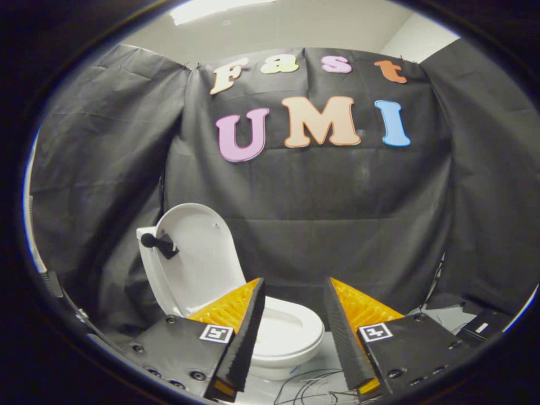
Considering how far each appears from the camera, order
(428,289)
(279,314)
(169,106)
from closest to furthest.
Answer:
(279,314) < (428,289) < (169,106)

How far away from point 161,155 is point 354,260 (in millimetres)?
1221

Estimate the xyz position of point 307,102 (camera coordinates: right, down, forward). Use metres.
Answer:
(0.154, -0.548, 0.738)

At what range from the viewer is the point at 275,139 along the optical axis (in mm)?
800

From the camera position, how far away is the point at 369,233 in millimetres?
729

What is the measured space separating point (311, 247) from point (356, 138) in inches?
23.72

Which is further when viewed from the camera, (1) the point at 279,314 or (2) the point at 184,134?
(2) the point at 184,134

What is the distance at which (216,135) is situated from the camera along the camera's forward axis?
0.913 meters

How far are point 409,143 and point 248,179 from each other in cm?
81.4

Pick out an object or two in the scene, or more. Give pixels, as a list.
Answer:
- pale floor (327, 351)
- white ceiling (283, 25)
- bright light (210, 8)

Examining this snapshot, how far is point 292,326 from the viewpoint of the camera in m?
0.434

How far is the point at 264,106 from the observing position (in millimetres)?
805

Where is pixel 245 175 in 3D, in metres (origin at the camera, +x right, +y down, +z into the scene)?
(-0.119, -0.146, 0.871)

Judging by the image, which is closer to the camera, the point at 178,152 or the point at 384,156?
the point at 384,156

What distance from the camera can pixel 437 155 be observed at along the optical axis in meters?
0.611

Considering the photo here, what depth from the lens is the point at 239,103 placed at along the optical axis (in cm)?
85.5

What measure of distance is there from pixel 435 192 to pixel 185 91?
1651mm

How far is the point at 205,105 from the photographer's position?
0.932 m
